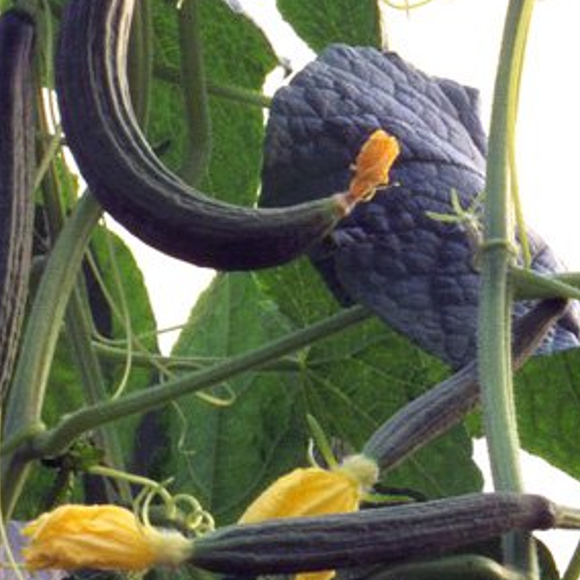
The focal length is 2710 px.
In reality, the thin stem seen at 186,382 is 0.3 inches wide.
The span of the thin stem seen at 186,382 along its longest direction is 6.3 inches.
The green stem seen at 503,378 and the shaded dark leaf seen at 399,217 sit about 7.4 inches from each other.
